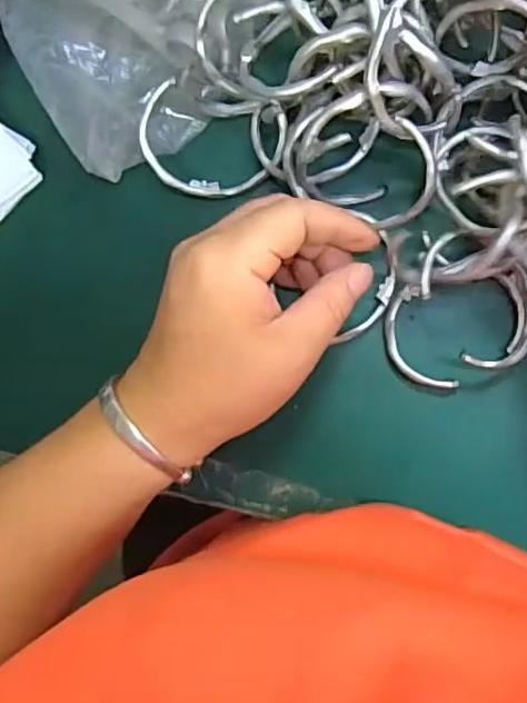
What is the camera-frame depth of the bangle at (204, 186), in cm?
31.0
